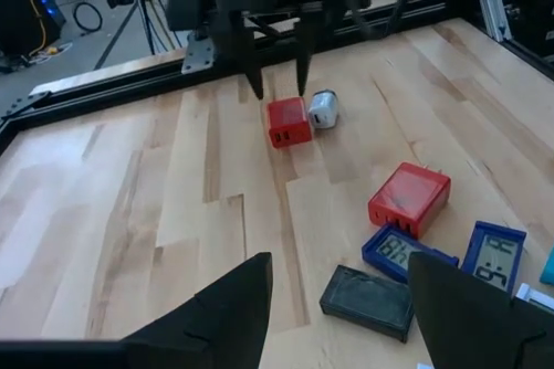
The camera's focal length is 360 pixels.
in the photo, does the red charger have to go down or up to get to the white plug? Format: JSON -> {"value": "up"}
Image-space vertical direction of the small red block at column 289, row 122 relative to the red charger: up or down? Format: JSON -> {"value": "up"}
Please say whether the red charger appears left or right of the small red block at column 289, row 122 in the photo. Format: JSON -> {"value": "right"}
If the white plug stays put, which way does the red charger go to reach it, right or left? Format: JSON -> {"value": "left"}
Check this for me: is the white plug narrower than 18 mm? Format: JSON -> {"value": false}
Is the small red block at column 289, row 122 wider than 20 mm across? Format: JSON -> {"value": true}
